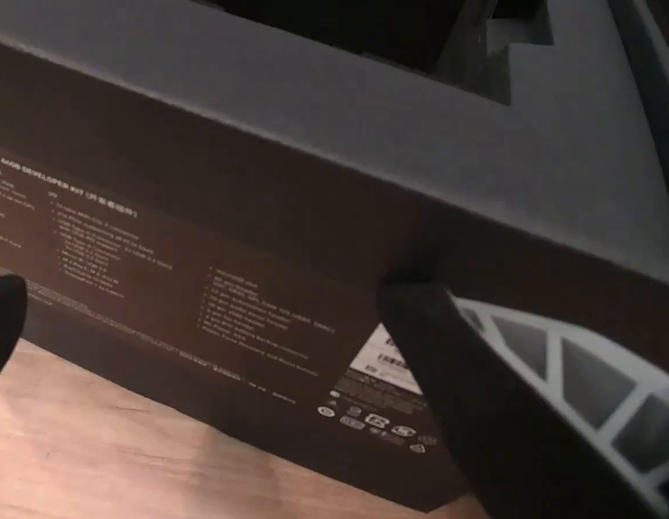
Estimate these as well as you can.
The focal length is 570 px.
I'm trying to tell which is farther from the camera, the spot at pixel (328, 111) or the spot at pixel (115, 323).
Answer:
the spot at pixel (115, 323)
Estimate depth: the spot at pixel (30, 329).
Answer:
20.4 cm
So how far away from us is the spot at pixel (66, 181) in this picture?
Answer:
12.3 cm
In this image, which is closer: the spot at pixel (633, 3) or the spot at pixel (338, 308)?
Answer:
the spot at pixel (338, 308)
